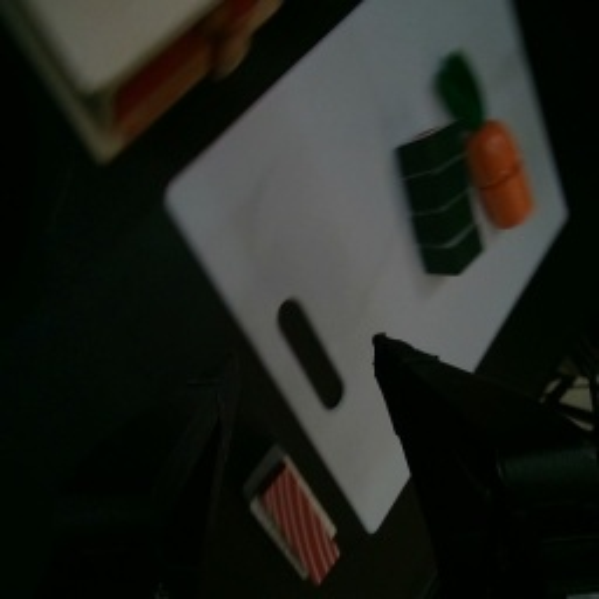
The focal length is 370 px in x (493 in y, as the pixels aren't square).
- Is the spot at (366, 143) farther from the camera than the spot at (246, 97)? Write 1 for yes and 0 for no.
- 1
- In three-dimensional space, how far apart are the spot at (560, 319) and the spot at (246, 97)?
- 387mm
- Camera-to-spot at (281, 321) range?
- 273mm
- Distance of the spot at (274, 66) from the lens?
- 274mm
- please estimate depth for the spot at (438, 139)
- 282mm
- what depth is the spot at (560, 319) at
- 413mm
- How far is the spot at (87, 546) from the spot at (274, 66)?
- 266mm
